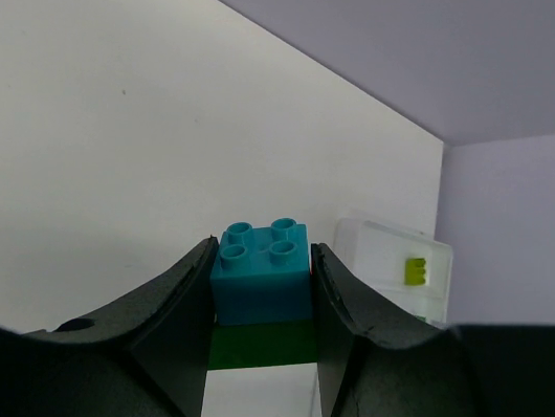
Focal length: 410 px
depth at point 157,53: 42 cm.
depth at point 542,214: 67 cm.
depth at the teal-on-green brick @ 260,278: 12 cm.
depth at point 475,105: 63 cm.
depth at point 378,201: 66 cm.
